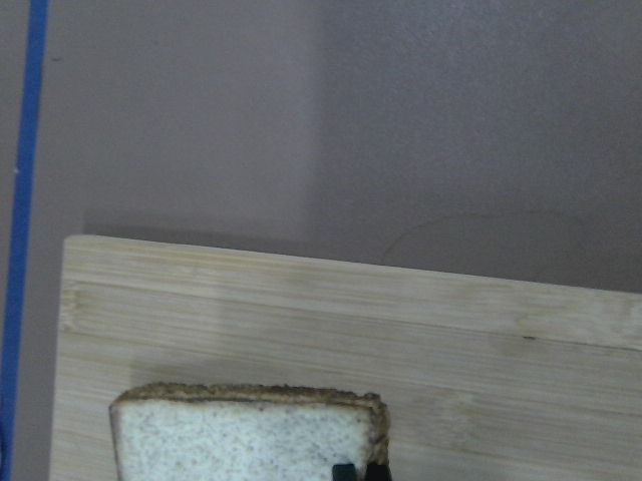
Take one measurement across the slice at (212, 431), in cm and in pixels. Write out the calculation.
Physical size ≈ 10.1 cm
Edges: (111, 431), (388, 431)
Size in pixels = 388 - 111 = 277 px
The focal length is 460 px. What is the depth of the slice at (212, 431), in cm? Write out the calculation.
Distance from the camera = focal length · physical size / size in pixels = 460 · 10.1 / 277 = 16.8 cm
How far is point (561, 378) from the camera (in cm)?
16.8
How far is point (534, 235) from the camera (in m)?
0.185
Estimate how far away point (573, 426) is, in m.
0.167
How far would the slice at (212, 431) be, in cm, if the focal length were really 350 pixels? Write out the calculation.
Distance from the camera = focal length · physical size / size in pixels = 350 · 10.1 / 277 = 12.8 cm
